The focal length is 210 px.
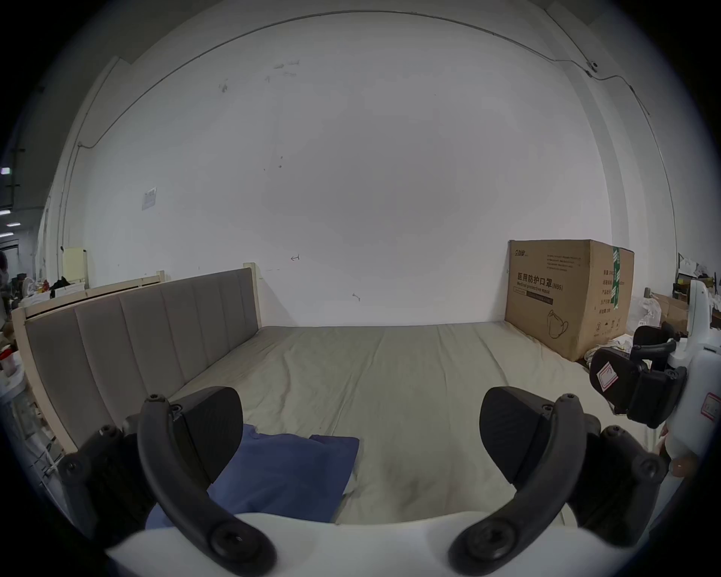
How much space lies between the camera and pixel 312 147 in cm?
100.9

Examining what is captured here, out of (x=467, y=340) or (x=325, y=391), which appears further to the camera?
(x=467, y=340)

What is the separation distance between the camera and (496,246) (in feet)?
3.54

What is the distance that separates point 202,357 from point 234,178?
40.69 inches

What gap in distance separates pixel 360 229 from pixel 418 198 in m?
0.36

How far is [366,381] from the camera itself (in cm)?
63.4

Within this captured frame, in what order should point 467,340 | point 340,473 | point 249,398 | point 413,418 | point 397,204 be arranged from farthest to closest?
point 397,204 > point 467,340 > point 249,398 > point 413,418 > point 340,473

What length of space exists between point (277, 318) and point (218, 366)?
518 mm

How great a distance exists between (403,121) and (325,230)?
0.79 meters

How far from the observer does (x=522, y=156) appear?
3.123 feet

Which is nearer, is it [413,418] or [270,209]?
[413,418]

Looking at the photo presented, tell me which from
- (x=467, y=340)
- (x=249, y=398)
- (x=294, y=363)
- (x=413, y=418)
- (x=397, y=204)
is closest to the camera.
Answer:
(x=413, y=418)

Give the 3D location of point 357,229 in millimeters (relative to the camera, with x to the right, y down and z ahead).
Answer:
(-18, -314, 1089)

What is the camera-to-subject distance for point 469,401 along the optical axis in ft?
1.61

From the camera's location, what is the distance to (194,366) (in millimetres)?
591

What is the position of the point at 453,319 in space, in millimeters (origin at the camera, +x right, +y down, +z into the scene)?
(537, 171, 1159)

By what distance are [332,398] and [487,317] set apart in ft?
3.46

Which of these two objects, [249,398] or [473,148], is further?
[473,148]

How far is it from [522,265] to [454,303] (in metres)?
0.45

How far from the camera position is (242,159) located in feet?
3.35

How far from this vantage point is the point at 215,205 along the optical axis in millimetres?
1072

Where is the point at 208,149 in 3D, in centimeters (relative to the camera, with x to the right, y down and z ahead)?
(-103.4, -95.2, 100.1)

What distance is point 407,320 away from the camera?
116.5 centimetres
